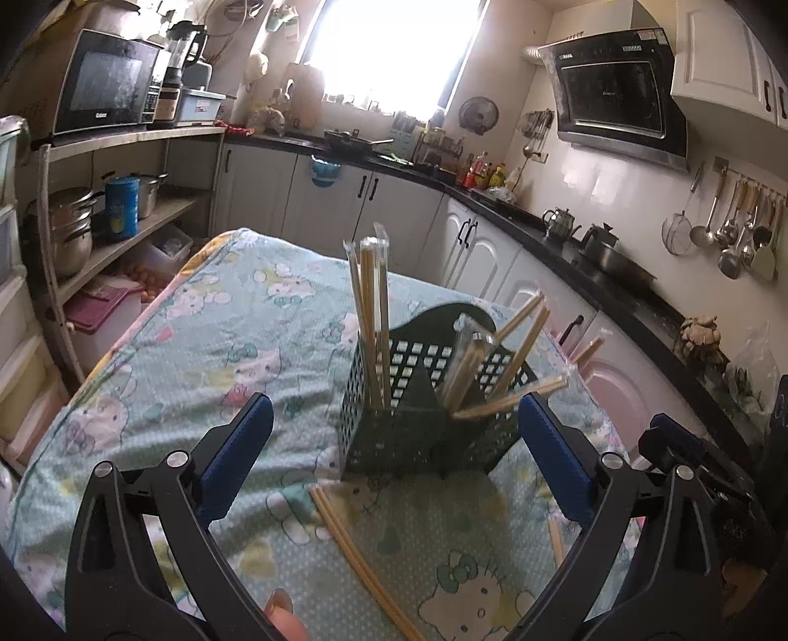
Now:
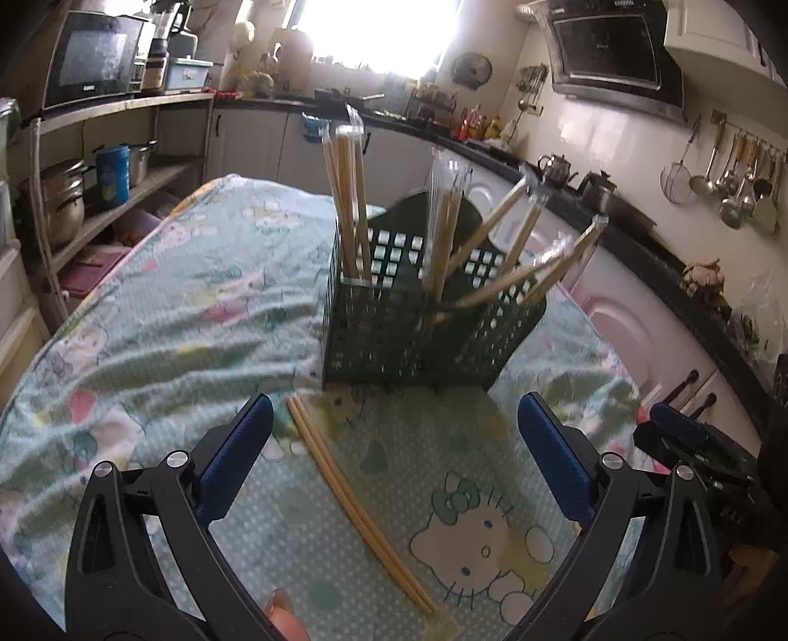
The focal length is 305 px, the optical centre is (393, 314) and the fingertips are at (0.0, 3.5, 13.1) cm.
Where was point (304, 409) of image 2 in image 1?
[326, 499]
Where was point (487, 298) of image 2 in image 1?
[497, 411]
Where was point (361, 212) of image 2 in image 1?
[383, 323]
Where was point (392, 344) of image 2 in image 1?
[407, 445]
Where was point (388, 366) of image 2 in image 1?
[401, 458]
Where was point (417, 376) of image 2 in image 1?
[426, 466]
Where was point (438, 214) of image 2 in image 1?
[461, 354]
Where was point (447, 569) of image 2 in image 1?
[448, 627]
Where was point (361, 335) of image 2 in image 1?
[380, 440]
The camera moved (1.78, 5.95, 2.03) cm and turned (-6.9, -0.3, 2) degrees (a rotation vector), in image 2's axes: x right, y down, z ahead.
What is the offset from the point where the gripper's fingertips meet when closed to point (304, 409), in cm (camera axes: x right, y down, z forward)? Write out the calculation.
Match in image 1: (326, 499)
Lens distortion: too large to triangulate
Depth ≈ 22.1 cm
Right of the camera ≈ -6.9 cm
Down from the camera ≈ 7.4 cm
Offset = (right, down, depth) − fingertips = (-6.9, 7.4, 22.1) − (0.0, 3.5, 13.1) = (-6.9, 3.9, 9.0) cm
Between the fingers? no
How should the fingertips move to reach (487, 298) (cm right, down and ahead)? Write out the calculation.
Match in image 1: (497, 411)
Lens distortion: too large to triangulate
Depth ≈ 22.1 cm
Right of the camera ≈ 7.1 cm
Down from the camera ≈ -1.2 cm
Offset = (right, down, depth) − fingertips = (7.1, -1.2, 22.1) − (0.0, 3.5, 13.1) = (7.1, -4.7, 9.0) cm
Between the fingers? no
